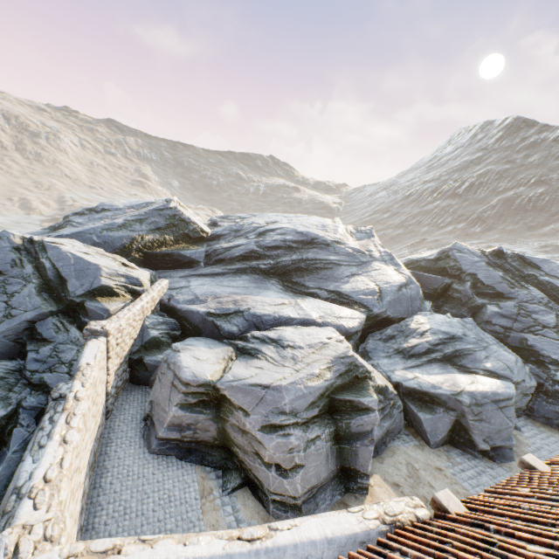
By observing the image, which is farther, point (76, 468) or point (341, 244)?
point (341, 244)

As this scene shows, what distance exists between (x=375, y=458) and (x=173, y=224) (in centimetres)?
1624

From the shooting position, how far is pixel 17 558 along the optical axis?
3.21m

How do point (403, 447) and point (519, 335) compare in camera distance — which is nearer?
point (403, 447)

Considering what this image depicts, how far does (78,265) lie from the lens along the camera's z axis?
1143cm

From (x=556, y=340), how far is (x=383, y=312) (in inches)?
351

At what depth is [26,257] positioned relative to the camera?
11180mm

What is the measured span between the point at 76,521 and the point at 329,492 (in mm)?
5959

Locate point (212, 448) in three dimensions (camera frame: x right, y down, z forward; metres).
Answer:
(-2.00, 5.05, 8.36)

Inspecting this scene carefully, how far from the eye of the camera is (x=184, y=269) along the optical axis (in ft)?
55.2

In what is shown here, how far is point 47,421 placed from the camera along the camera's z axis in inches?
298

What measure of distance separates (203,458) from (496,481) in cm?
975

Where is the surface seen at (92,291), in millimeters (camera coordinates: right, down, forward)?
(-7421, 467, 11070)

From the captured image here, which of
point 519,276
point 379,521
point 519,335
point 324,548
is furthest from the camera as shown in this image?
point 519,276

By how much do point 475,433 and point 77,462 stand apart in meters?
12.3

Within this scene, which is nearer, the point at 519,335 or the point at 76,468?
the point at 76,468

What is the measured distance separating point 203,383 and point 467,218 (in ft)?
283

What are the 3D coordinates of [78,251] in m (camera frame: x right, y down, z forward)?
(-8.73, -1.19, 12.12)

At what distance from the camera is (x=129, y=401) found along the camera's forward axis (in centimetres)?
1006

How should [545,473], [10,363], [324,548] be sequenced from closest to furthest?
[324,548], [545,473], [10,363]

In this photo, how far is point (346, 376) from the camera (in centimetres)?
879

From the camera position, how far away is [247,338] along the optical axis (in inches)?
432

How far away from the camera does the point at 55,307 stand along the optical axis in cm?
1048
